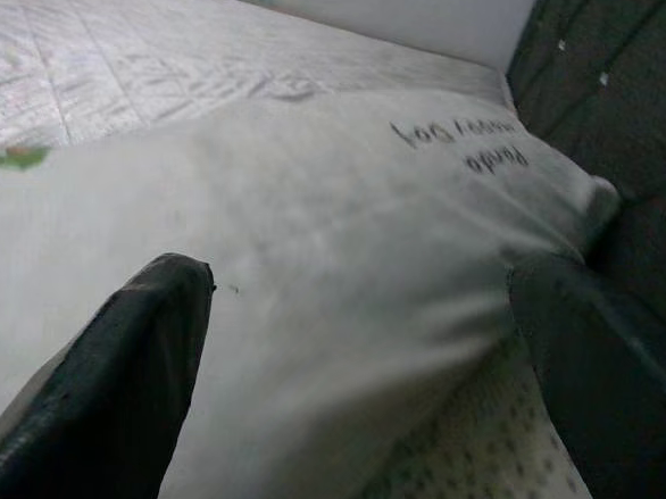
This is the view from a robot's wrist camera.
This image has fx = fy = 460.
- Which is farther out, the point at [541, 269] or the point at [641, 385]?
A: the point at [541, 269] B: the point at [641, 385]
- A
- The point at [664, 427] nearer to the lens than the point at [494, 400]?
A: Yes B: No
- A
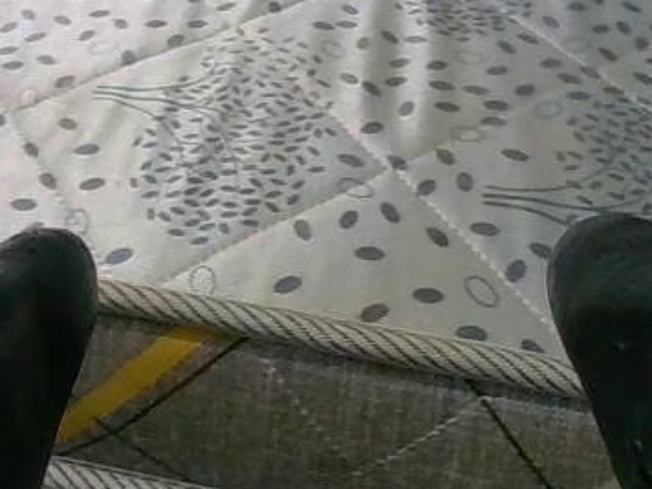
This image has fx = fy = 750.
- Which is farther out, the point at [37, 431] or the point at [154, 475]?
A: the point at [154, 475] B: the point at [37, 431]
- A
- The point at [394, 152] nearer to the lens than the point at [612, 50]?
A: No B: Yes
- B
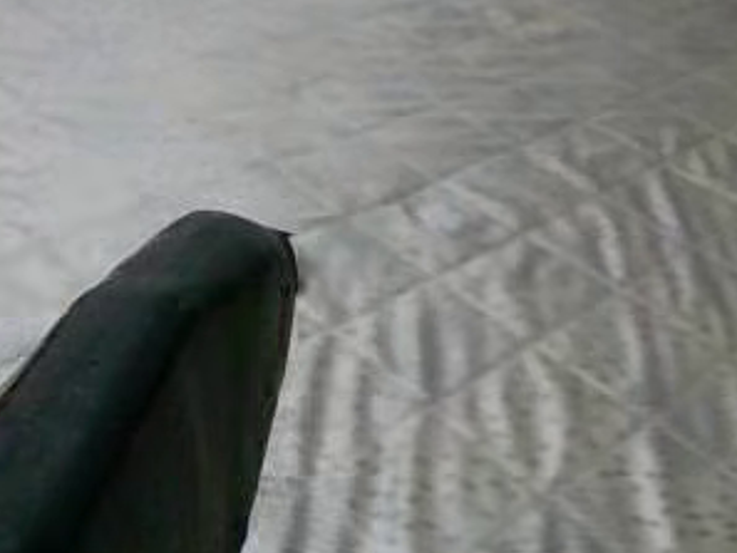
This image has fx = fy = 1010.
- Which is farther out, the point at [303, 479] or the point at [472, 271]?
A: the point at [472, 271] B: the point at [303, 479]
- A
